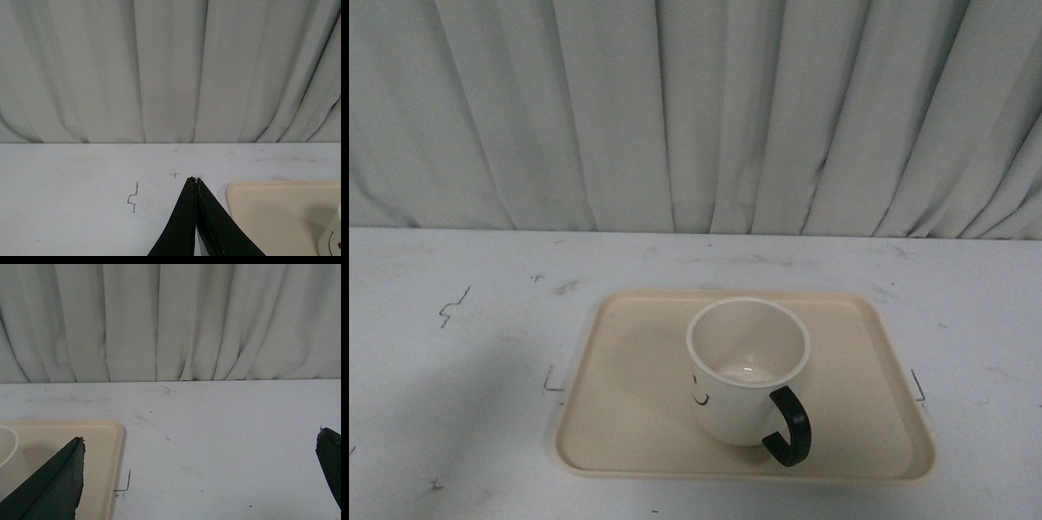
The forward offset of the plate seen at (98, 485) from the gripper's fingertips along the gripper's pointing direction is 0.190 metres.
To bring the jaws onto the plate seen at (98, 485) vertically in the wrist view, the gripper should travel 0.264 metres down.
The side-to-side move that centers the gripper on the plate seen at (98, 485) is 0.104 metres to the left.
